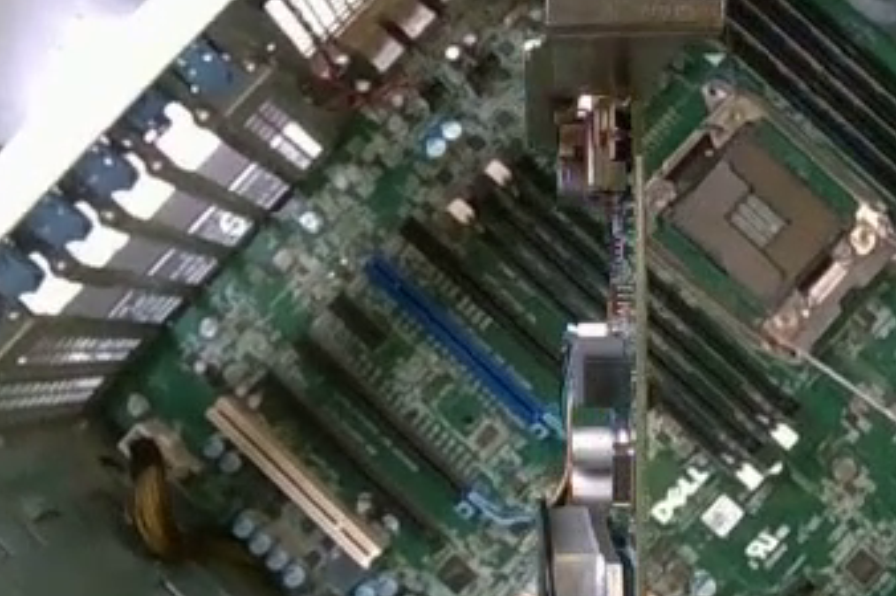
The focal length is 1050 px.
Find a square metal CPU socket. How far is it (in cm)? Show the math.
Pixel: (759, 221)
Endpoints: (709, 175), (814, 272)
Size in pixels = √((814 - 709)² + (272 - 175)²) = 143 px
Real size ≈ 5.6 cm
Depth = focal length · real size / size in pixels = 1050 · 5.6 / 143 = 41.1 cm
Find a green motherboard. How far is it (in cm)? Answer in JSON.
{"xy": [388, 321], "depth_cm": 41.3}
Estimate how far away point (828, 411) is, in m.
0.401
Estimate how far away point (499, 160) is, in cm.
40.0
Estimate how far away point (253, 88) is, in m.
0.311
